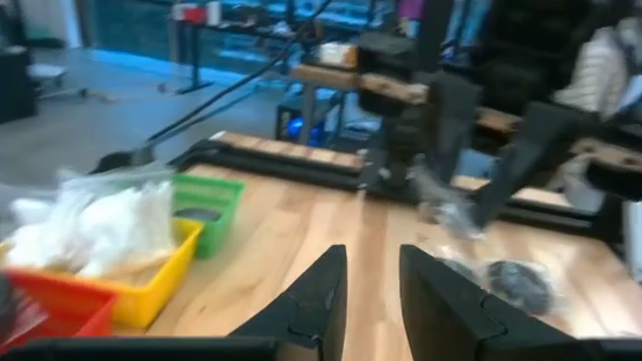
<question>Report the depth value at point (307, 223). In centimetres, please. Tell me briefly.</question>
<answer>From the lens, point (307, 223) is about 55.2 cm away.</answer>
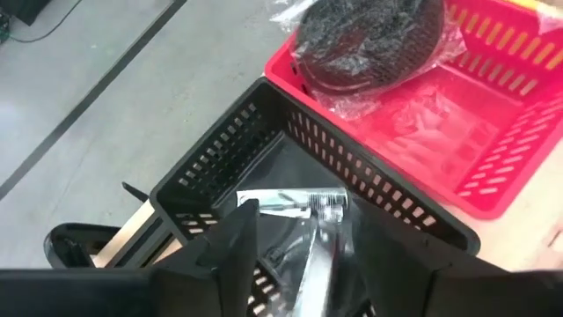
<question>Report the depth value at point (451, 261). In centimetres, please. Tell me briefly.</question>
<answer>From the lens, point (451, 261) is about 6.1 cm away.</answer>
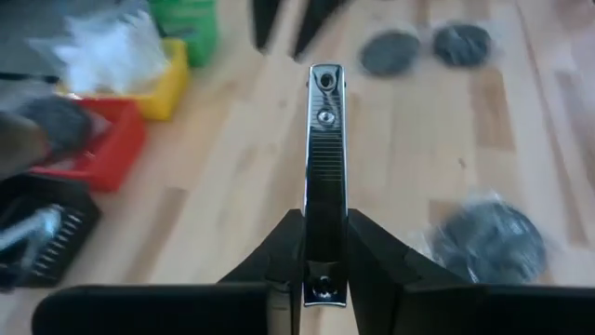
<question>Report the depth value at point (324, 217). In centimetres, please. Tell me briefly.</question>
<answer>From the lens, point (324, 217) is about 9.7 cm away.</answer>
